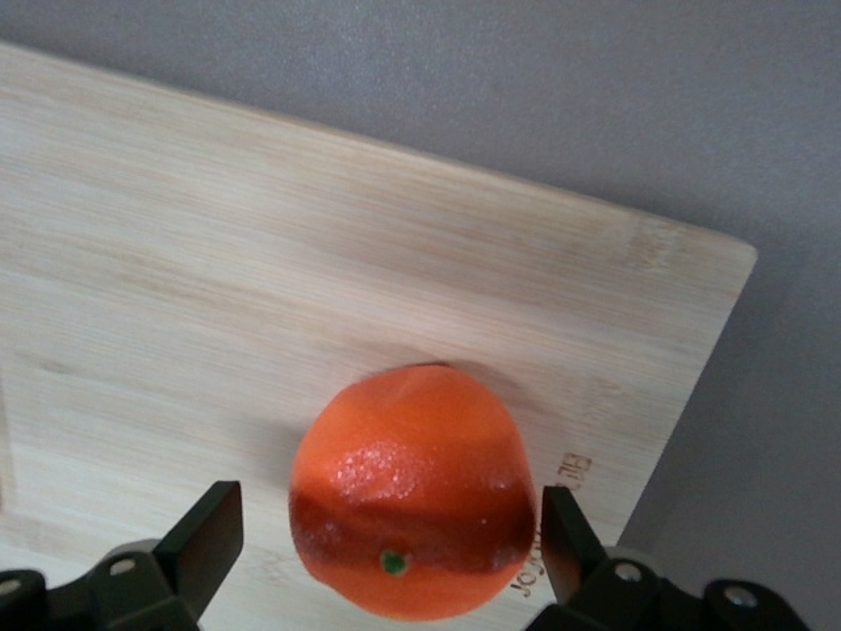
Projected onto the approach axis, the distance from the fingertips to the cutting board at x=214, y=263 comes to 1cm.
The in-plane displacement between the gripper axis and the cutting board amounts to 6cm to the left and 8cm up.
You point straight at the orange after moving 1cm to the right and 2cm up.
The camera is separated from the orange by 13cm.
